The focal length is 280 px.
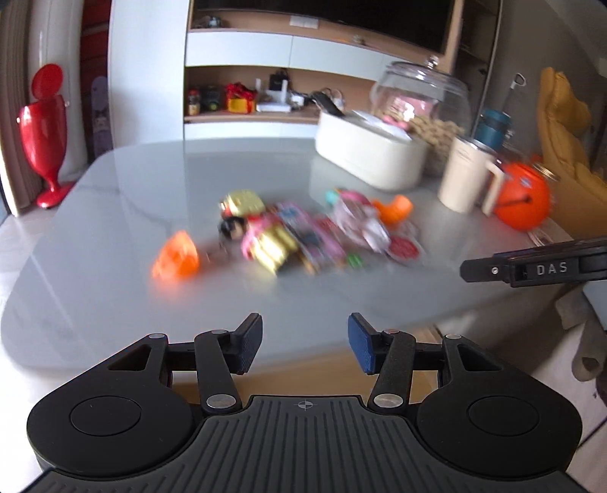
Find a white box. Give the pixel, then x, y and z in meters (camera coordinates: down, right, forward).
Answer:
(370,152), at (-0.174, 0.107, 0.472)

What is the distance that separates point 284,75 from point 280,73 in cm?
2.9

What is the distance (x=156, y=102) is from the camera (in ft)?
3.88

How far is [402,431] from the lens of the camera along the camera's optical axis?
0.161 feet

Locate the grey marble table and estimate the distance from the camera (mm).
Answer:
(114,212), 332 mm

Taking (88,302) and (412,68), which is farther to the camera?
(412,68)

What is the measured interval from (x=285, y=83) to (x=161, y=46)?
32.58 inches

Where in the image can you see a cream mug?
[465, 175]

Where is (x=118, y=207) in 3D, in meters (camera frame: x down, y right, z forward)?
(-0.064, -0.280, 0.343)

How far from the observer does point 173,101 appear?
1.22 meters

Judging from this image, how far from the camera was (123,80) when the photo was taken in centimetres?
103.6

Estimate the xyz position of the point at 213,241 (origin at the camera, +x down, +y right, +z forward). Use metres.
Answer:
(-0.011, -0.111, 0.317)

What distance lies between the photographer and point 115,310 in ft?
0.71

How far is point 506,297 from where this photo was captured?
323 millimetres

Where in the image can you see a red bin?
(44, 133)

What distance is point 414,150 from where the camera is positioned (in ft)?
1.48

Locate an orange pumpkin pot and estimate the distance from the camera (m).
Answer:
(522, 197), 0.428 m

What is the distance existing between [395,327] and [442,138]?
0.46 m

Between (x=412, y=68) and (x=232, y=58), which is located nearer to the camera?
(x=412, y=68)

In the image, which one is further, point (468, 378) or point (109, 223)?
point (109, 223)

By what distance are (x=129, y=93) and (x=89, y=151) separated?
463mm

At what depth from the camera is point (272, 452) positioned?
0.04 m

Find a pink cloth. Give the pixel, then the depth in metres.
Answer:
(364, 224), 0.332 metres
